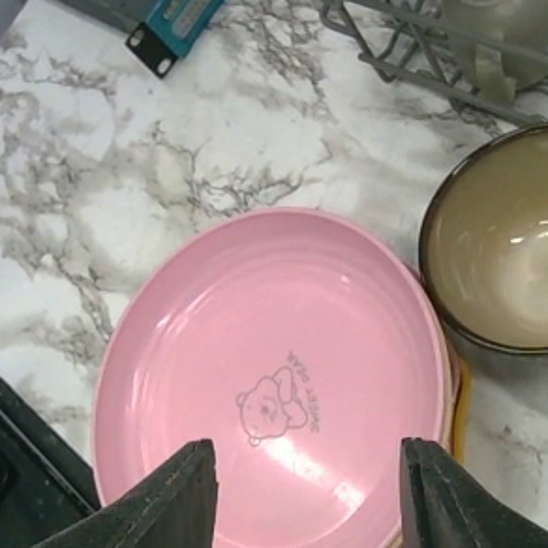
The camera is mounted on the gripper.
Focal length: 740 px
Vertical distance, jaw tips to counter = 22.9 cm
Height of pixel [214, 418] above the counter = 4.5 cm
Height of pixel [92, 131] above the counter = 0.0 cm
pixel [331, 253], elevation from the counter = 6.1 cm
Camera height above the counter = 36.0 cm
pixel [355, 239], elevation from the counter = 7.0 cm
